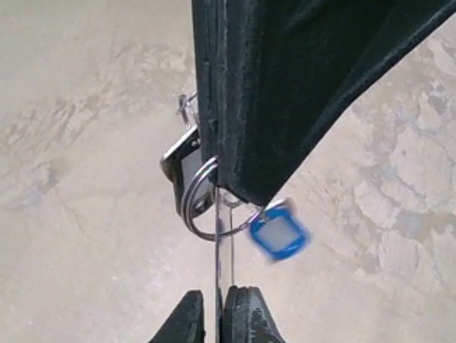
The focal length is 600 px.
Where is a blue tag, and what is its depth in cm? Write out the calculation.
Position in the image: (280, 234)
Edge pixels: (257, 244), (295, 221)
Apparent size = √((295 − 257)² + (244 − 221)²) = 44 px
Actual size ≈ 3.1 cm
Depth = focal length × actual size ÷ apparent size = 600 × 3.1 ÷ 44 = 42.3 cm
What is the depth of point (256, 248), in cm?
42.3
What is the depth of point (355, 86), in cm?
12.1
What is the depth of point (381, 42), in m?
0.12
